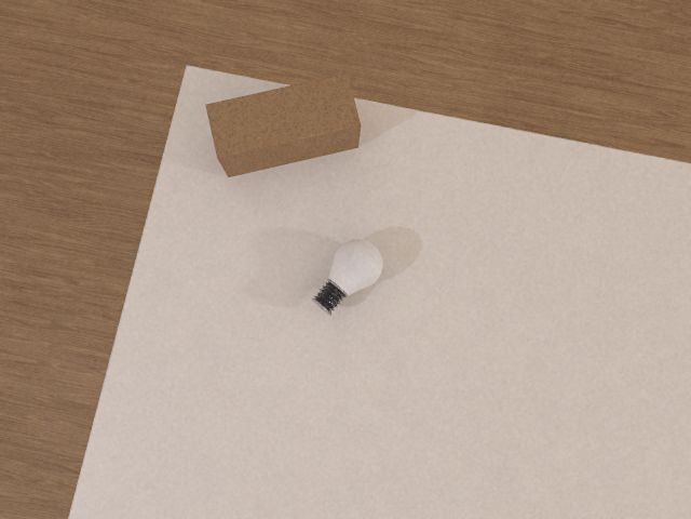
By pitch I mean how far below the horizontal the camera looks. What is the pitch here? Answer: 80 deg
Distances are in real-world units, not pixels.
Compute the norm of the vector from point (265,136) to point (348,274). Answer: 152 millimetres
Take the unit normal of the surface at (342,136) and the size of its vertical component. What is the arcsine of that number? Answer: 0 deg
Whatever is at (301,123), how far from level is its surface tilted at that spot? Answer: 0 deg
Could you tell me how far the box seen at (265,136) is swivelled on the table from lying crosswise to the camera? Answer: 14 deg
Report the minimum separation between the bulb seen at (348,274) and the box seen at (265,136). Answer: 99 millimetres
